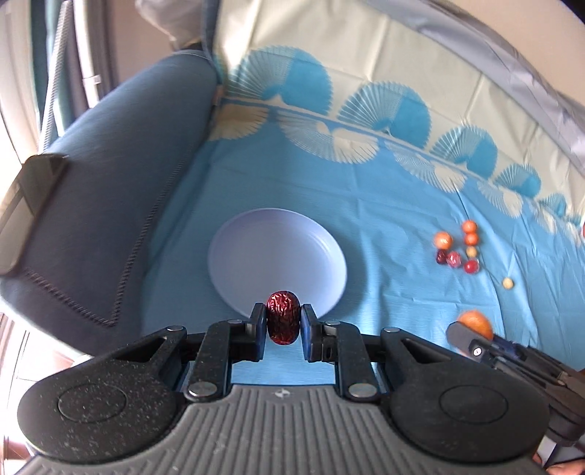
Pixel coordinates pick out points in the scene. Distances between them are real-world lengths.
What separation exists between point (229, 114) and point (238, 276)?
17.28 inches

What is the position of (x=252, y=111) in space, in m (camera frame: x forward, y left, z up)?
(0.614, 0.080, 0.329)

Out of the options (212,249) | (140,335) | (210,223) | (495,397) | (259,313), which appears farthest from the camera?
(210,223)

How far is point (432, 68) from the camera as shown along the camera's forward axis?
515 millimetres

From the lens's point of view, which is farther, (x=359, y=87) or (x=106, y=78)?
(x=106, y=78)

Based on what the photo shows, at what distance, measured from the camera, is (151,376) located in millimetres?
61

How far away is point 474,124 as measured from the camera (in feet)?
1.954

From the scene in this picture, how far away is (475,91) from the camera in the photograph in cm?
52.9

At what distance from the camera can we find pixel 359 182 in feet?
1.832

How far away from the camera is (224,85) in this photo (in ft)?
1.862

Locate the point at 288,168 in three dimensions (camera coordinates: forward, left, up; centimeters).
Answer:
(54.2, -0.8, 15.6)

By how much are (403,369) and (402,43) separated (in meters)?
0.721

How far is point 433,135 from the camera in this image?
64.3cm

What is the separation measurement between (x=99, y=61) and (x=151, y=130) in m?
0.630

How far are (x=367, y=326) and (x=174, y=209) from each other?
1.154ft

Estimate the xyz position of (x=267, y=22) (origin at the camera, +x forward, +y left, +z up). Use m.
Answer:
(0.475, 0.039, 0.515)

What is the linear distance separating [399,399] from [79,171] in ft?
1.144

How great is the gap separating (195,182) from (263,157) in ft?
0.512

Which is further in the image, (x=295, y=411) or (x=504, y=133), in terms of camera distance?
(x=504, y=133)

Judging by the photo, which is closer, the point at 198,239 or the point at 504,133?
the point at 198,239

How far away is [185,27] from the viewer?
497mm

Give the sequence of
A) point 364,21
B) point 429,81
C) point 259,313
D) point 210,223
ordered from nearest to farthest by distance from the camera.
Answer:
point 259,313 → point 210,223 → point 364,21 → point 429,81

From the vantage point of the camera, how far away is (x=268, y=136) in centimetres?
59.6
